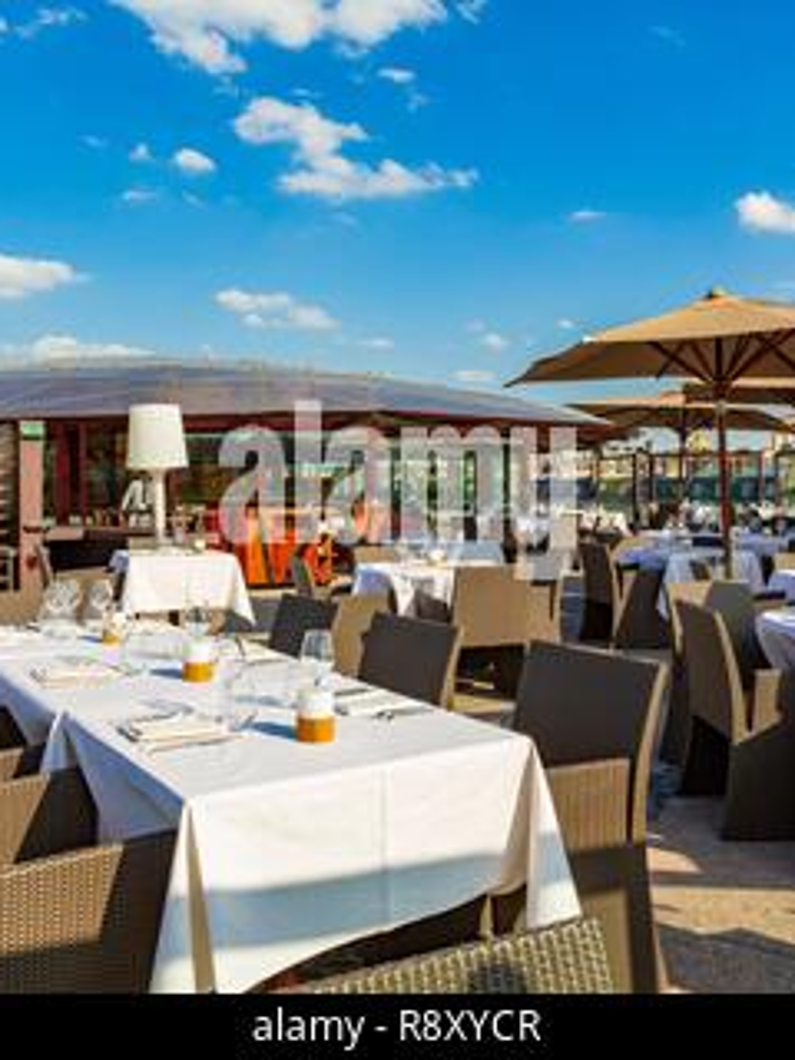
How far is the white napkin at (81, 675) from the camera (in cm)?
310.0
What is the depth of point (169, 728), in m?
2.395
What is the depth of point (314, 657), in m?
2.887
